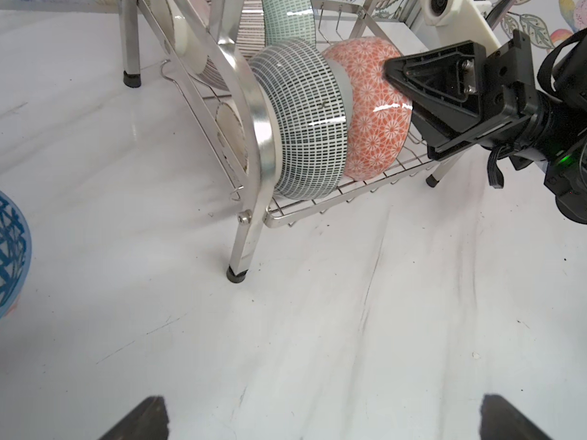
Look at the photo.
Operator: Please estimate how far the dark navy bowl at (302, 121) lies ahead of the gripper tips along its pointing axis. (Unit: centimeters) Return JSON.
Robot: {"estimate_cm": 15.1}
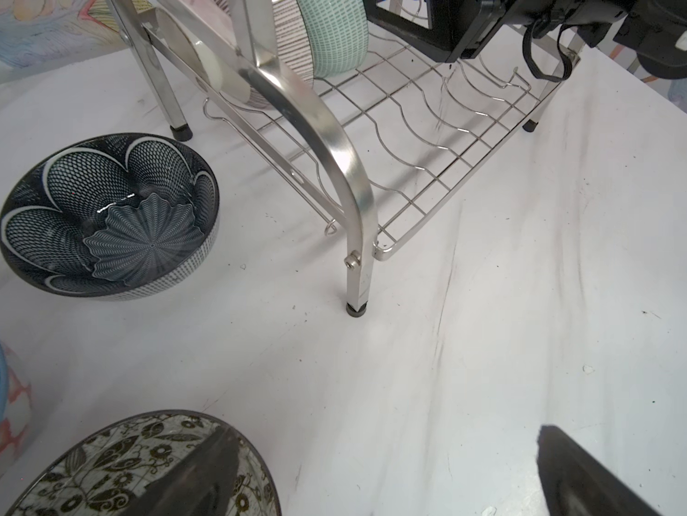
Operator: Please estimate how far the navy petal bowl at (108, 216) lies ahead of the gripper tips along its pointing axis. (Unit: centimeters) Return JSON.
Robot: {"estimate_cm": 16.0}
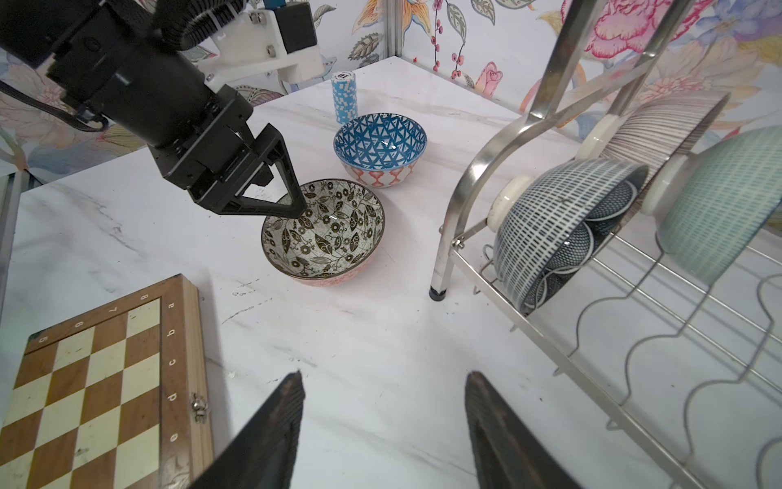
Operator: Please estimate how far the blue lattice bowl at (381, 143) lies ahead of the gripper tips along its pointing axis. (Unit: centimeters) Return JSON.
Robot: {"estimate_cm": 34.6}
